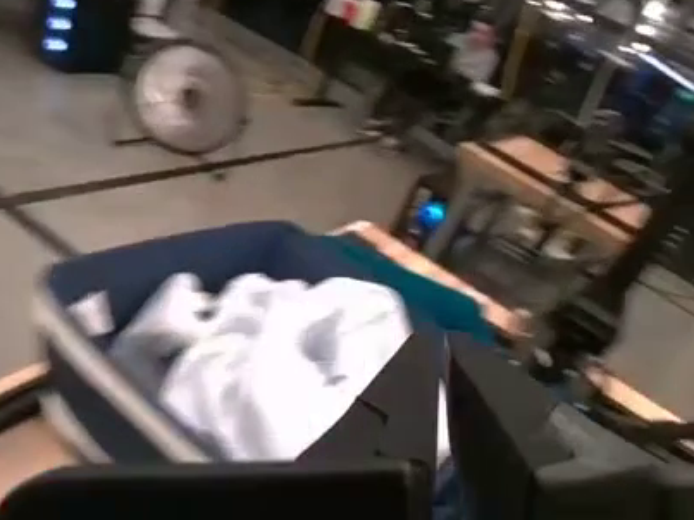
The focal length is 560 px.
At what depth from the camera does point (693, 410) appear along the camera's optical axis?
9.270 ft

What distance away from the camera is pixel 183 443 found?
0.329 m

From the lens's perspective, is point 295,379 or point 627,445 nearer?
point 627,445

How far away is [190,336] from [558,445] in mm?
415

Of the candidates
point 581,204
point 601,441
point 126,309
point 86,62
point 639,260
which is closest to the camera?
point 601,441

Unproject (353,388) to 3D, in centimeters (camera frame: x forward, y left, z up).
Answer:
(43.3, -0.6, -9.9)

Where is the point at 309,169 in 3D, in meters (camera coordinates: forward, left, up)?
(3.627, 0.235, 0.582)

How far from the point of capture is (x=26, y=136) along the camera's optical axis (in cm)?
258.7

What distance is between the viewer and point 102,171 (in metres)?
2.588

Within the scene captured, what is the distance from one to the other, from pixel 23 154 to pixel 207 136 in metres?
0.830

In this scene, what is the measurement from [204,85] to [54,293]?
268.7 cm

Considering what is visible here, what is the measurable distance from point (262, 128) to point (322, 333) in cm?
360.9

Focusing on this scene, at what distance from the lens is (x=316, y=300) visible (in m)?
0.461

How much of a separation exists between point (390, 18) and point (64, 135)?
2.883 m

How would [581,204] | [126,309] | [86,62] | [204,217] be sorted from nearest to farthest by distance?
[126,309], [581,204], [204,217], [86,62]

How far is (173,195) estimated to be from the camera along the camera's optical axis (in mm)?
2661

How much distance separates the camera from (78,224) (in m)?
2.177

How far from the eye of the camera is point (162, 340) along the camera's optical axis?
45.4 centimetres

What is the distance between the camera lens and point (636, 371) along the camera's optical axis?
2.968 meters

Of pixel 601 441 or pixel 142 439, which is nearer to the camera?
pixel 601 441

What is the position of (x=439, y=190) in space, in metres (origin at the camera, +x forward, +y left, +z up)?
(2.773, -0.471, 0.350)

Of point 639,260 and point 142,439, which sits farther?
point 639,260

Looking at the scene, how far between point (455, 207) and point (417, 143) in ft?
8.986
